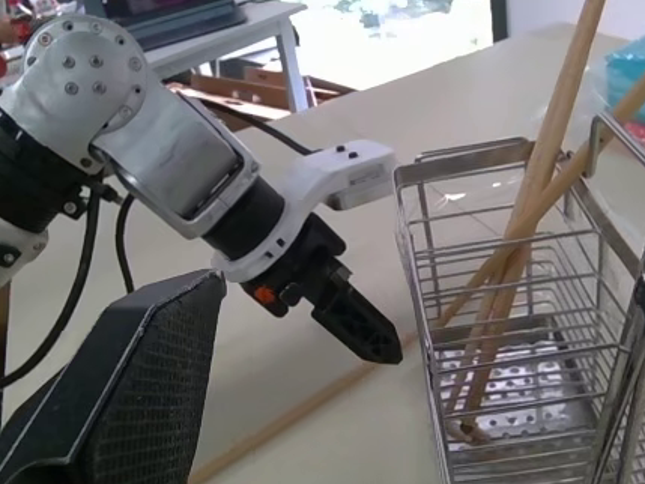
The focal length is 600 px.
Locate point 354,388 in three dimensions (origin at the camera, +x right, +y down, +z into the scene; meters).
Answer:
(0.020, 0.091, 0.367)

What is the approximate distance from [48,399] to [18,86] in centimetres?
25.3

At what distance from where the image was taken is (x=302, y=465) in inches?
13.03

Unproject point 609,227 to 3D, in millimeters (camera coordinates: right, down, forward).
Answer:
(102, -5, 206)

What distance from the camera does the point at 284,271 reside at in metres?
0.315

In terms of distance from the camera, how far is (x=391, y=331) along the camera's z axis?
1.143ft

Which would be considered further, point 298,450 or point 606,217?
point 298,450

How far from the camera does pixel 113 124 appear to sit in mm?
277

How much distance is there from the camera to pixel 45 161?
0.282 meters

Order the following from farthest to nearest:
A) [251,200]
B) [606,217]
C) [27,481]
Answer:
[251,200] → [606,217] → [27,481]

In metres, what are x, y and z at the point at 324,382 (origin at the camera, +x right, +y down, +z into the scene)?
(0.001, 0.090, 0.377)

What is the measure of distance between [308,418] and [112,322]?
29.9 centimetres

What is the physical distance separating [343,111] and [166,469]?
723mm

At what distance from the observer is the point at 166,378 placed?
75 mm

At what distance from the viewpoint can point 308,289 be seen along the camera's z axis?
0.322m

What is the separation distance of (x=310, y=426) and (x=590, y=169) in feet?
0.702

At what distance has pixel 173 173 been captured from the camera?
0.282m

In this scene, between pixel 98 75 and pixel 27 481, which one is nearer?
pixel 27 481

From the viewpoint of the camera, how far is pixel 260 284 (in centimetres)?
31.8

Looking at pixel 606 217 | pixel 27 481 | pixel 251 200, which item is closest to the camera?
pixel 27 481

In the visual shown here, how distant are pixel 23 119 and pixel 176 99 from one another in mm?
69

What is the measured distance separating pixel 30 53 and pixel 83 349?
24.6 cm

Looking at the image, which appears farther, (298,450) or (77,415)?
(298,450)
